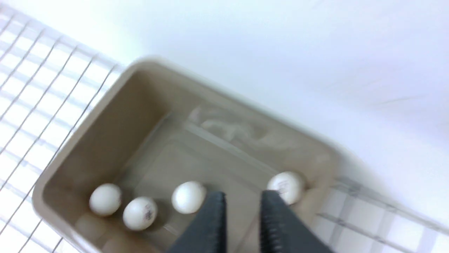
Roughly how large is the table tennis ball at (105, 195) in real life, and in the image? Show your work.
True size ≈ 4.2 cm
Edges: (105, 183), (105, 215)
Apparent size = 215 − 183 = 32 px
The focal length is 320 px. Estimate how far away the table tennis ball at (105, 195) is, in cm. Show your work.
Depth = focal length × true size / apparent size = 320 × 4.2 / 32 = 42.0 cm
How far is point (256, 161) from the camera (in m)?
0.46
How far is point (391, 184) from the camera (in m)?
0.38
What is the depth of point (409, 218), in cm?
39.0
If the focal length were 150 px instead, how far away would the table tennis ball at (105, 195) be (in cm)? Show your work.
Depth = focal length × true size / apparent size = 150 × 4.2 / 32 = 19.7 cm
